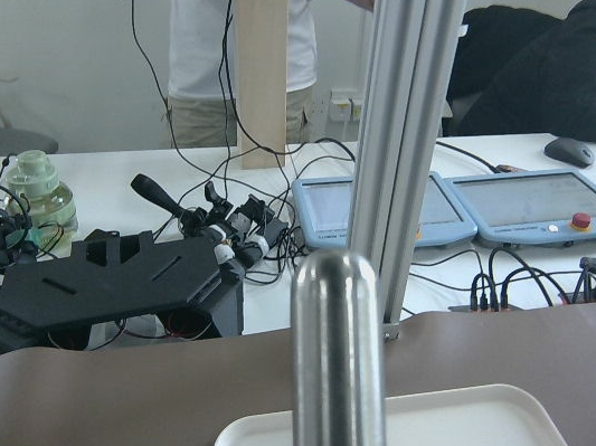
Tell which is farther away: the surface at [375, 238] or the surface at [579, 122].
The surface at [579, 122]
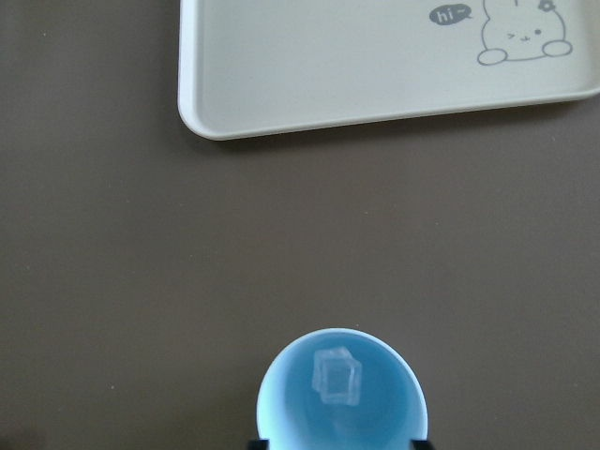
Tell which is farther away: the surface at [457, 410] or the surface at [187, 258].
The surface at [187, 258]
